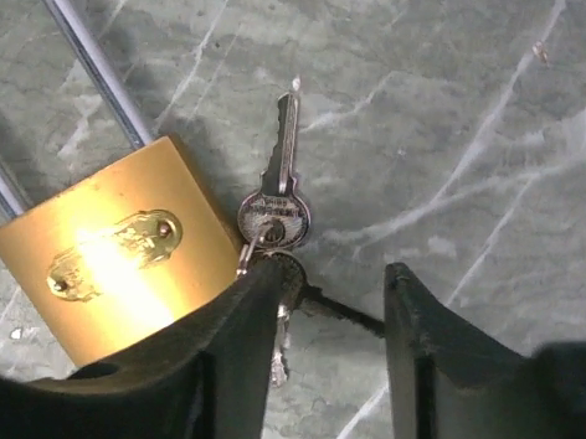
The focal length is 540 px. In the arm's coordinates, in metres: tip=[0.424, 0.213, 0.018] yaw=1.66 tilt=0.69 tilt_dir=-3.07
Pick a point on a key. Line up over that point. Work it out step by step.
Key: at (274, 208)
Where the gripper would land: (332, 264)
Error right in the picture ≈ -0.017 m
Error up in the picture ≈ 0.018 m
Picture right, in the arm's axes = (cos(yaw), sin(yaw)) = (cos(1.66), sin(1.66)) = (-0.089, 0.996)
Picture up, in the arm's axes = (-sin(yaw), cos(yaw)) = (-0.996, -0.089)
Move = error right × picture right + error up × picture up = -0.017 × (-0.089, 0.996) + 0.018 × (-0.996, -0.089) = (-0.016, -0.019) m
Goal = tip + move = (0.424, 0.213) + (-0.016, -0.019) = (0.408, 0.194) m
Length of the move = √((-0.016)² + (-0.019)²) = 0.025 m
Lined up already (within 0.02 m)? 0.025 ≥ 0.02, so no
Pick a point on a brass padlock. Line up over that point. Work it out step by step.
Brass padlock: at (121, 252)
Where the gripper would land: (332, 264)
Error right in the picture ≈ -0.054 m
Error up in the picture ≈ 0.009 m
Picture right, in the arm's axes = (cos(yaw), sin(yaw)) = (cos(1.66), sin(1.66)) = (-0.089, 0.996)
Picture up, in the arm's axes = (-sin(yaw), cos(yaw)) = (-0.996, -0.089)
Move = error right × picture right + error up × picture up = -0.054 × (-0.089, 0.996) + 0.009 × (-0.996, -0.089) = (-0.004, -0.055) m
Goal = tip + move = (0.424, 0.213) + (-0.004, -0.055) = (0.420, 0.158) m
Length of the move = √((-0.004)² + (-0.055)²) = 0.055 m
Lined up already (within 0.02 m)? 0.055 ≥ 0.02, so no
